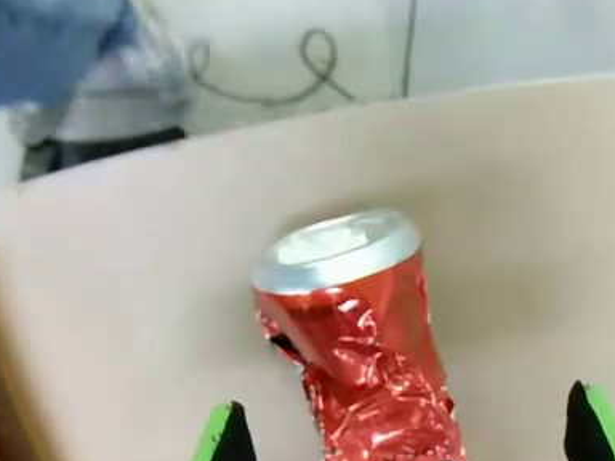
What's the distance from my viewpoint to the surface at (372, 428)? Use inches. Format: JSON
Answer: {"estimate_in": 6.2}
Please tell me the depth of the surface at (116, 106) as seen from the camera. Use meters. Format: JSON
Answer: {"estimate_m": 1.085}
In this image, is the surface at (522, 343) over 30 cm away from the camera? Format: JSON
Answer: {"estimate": false}
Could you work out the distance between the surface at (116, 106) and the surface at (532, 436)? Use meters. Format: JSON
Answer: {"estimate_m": 1.047}
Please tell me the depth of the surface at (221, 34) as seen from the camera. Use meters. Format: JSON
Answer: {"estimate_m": 1.020}
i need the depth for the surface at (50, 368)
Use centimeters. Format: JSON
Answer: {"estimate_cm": 20.1}
